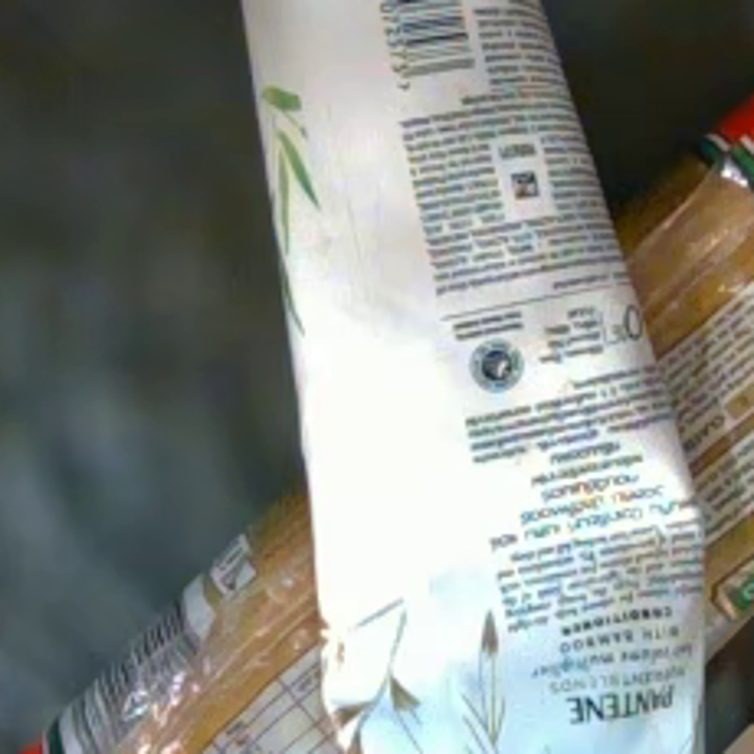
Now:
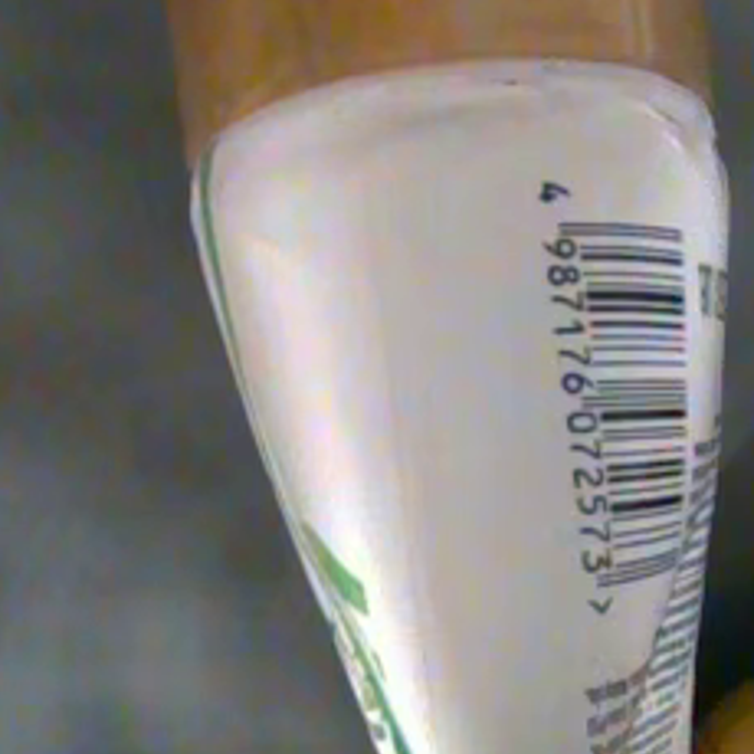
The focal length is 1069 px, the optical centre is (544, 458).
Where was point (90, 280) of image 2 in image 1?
[139, 36]
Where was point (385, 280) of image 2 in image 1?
out of view
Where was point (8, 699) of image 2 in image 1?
[79, 310]
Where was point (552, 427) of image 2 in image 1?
[371, 11]
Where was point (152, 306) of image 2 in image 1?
[176, 52]
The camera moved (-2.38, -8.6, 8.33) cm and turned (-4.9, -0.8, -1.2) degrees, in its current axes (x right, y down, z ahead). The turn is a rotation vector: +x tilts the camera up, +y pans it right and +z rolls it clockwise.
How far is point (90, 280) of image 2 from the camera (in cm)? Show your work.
In image 1: (139, 36)
Lens distortion: small
Without the rotation = (139, 36) rotated by (4.9, 0.8, 1.2) degrees = (151, -80)
Disparity in y = -80 - 280 = -360 px
Pixels from centre = -80 - 458 = -538 px
Depth = (focal length · move down - pixels from centre · move ahead) / disparity = (1069 · (-8.6) - (-538) · 8.33) / (-360) = (-9193.4 - (-4481.54)) / (-360) = -4711.86 / (-360) = 13.1 cm
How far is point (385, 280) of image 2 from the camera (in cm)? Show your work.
In image 1: out of view, so can't triangulate
Depth by eye ≈ 8.0 cm
